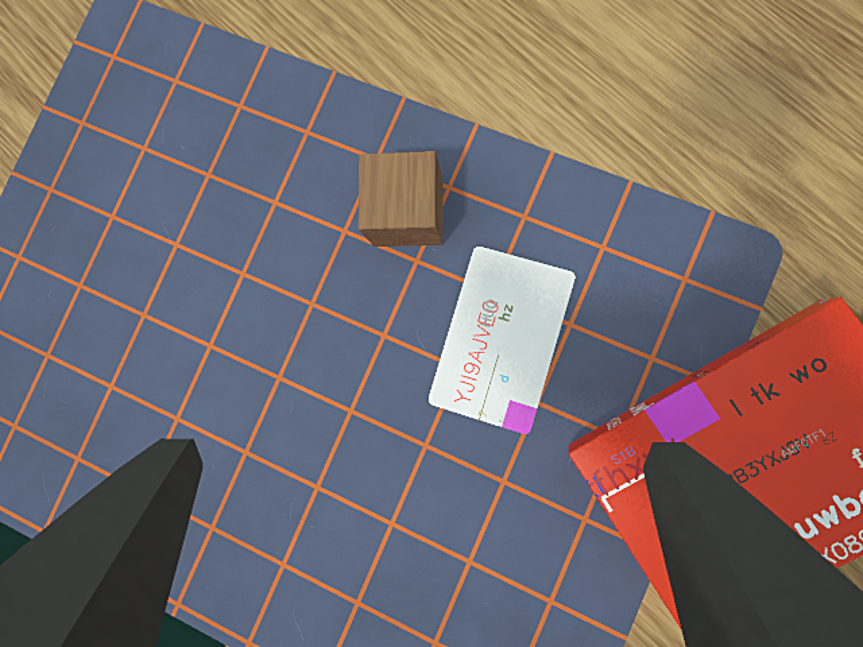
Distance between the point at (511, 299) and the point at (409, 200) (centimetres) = 7.4
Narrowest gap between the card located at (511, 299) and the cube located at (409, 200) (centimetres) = 1.6
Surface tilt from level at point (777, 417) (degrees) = 9
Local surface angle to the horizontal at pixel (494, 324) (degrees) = 0
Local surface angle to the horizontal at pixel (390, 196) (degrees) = 0
